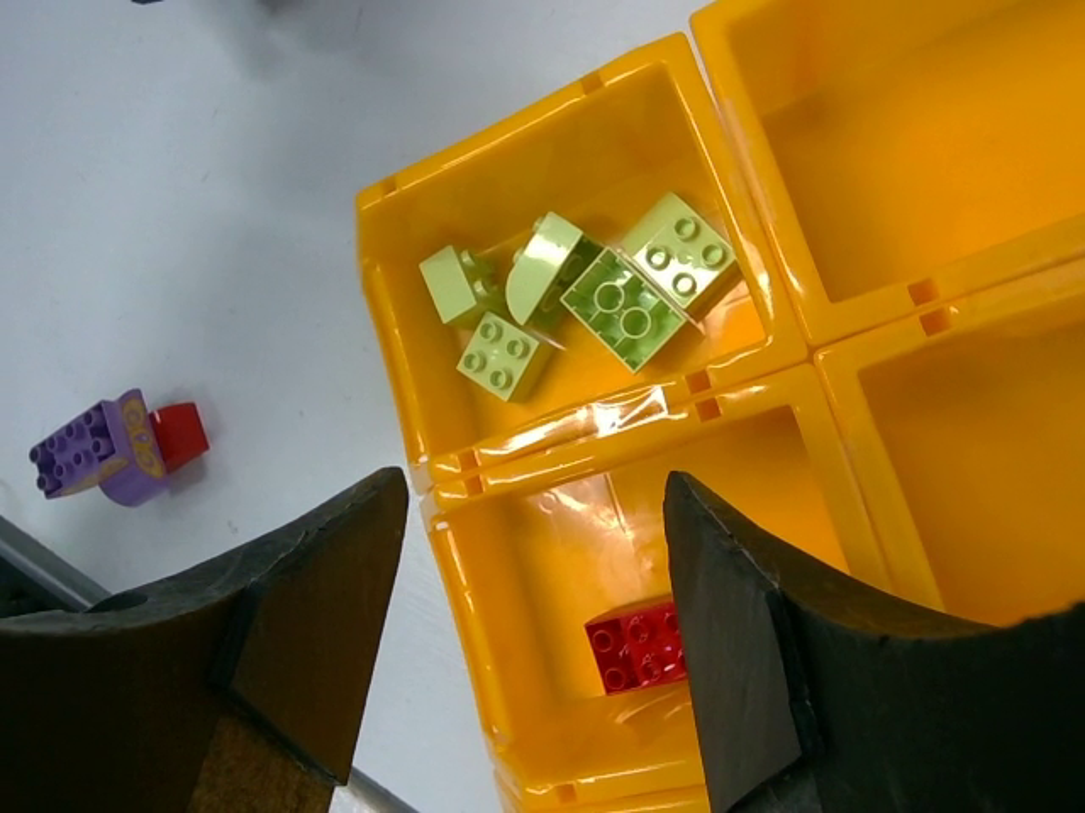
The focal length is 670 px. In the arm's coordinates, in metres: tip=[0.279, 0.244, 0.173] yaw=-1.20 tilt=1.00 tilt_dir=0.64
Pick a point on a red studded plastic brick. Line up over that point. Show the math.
Red studded plastic brick: pixel (634, 639)
Where the gripper would land: (683, 467)
Offset right in the image: about -0.016 m
Offset up in the image: about -0.070 m
Image right, in the arm's axes = (cos(yaw), sin(yaw)) = (cos(-1.20), sin(-1.20)) = (0.362, -0.932)
Image up, in the arm's axes = (-sin(yaw), cos(yaw)) = (0.932, 0.362)
Move = offset right * image right + offset up * image up = -0.016 * (0.362, -0.932) + (-0.070) * (0.932, 0.362) = (-0.071, -0.010) m
Goal = tip + move = (0.279, 0.244) + (-0.071, -0.010) = (0.208, 0.234) m
Length of the move = sqrt((-0.071)^2 + (-0.010)^2) = 0.072 m
Lined up before the move (within 0.02 m)? 0.072 >= 0.02, so no
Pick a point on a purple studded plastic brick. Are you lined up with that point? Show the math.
Purple studded plastic brick: pixel (107, 447)
Where the gripper would land: (683, 467)
Offset right in the image: about -0.288 m
Offset up in the image: about 0.009 m
Image right, in the arm's axes = (cos(yaw), sin(yaw)) = (cos(-1.20), sin(-1.20)) = (0.362, -0.932)
Image up, in the arm's axes = (-sin(yaw), cos(yaw)) = (0.932, 0.362)
Move = offset right * image right + offset up * image up = -0.288 * (0.362, -0.932) + 0.009 * (0.932, 0.362) = (-0.096, 0.272) m
Goal = tip + move = (0.279, 0.244) + (-0.096, 0.272) = (0.183, 0.516) m
Length of the move = sqrt((-0.096)^2 + 0.272^2) = 0.288 m
Lined up (within 0.02 m)? 0.288 >= 0.02, so no
